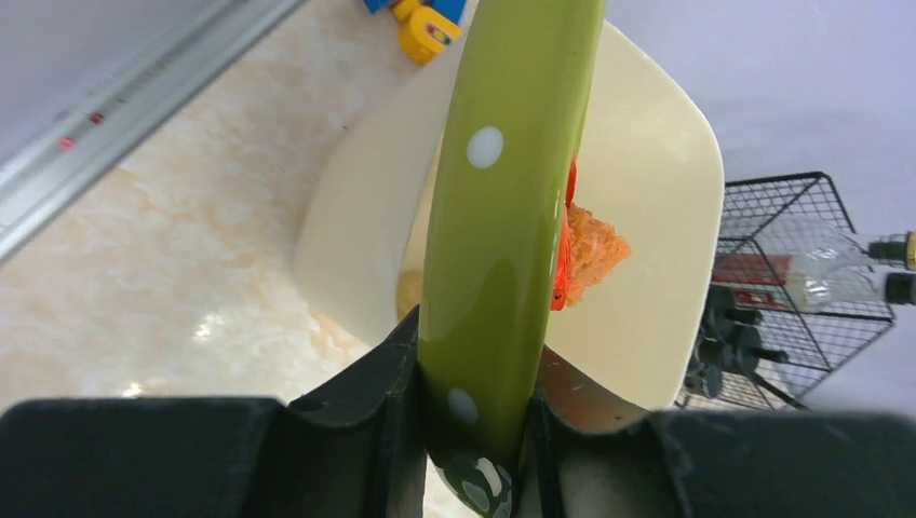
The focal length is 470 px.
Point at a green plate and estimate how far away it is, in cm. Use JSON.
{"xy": [520, 97], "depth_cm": 8.2}
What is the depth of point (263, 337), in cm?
40.4
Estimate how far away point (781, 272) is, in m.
0.510
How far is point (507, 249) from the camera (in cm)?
8.4
